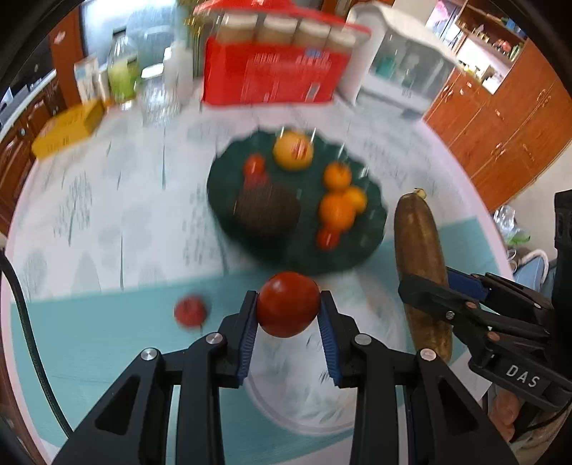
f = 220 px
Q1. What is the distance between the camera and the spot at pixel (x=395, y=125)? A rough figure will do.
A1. 19 inches from the camera.

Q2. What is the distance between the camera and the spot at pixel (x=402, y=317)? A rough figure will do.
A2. 10 inches from the camera.

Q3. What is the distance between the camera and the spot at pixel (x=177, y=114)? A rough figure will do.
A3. 13 inches from the camera.

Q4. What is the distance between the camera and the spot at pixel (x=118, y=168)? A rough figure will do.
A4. 10 inches from the camera.

